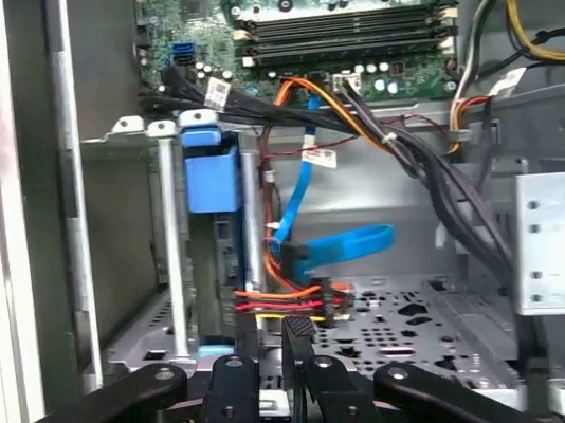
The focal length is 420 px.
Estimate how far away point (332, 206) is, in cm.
34.7
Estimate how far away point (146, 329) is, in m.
0.25
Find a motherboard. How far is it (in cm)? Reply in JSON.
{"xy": [252, 0], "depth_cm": 32.7}
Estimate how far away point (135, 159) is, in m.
0.33
